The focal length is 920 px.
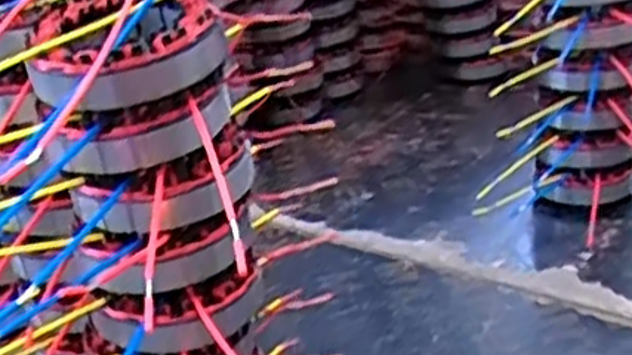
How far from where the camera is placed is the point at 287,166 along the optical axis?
37.53 inches

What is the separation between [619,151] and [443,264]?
0.599 ft

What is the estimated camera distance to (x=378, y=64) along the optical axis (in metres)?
1.140

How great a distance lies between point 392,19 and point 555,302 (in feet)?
1.874

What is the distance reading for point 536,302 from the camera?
0.661 meters

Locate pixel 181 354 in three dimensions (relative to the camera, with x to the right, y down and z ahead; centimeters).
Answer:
(-6.5, 8.6, 44.3)

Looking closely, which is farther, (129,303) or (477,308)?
(477,308)

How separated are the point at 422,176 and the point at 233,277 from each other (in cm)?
46.7

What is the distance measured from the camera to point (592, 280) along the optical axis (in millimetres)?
681

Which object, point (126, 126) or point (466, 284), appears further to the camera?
point (466, 284)

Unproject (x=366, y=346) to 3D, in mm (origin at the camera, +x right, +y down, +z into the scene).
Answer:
(36, 120, 646)

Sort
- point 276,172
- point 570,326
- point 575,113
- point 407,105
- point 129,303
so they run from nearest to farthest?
point 129,303, point 570,326, point 575,113, point 276,172, point 407,105

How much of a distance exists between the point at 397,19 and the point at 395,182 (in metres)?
0.331

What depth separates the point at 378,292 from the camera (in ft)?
2.311

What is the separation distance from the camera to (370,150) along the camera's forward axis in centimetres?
95.7

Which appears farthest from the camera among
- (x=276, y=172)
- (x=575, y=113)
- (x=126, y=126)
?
(x=276, y=172)

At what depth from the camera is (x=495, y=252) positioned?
2.392 ft

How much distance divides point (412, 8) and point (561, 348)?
0.603 metres

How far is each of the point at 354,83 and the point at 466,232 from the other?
39.1 centimetres

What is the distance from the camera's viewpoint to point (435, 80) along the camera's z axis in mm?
1138

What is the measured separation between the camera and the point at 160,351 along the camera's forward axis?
1.460 feet

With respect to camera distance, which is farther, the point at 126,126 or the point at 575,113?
the point at 575,113

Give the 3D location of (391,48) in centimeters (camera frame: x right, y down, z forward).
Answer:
(9.7, -16.6, 117.8)
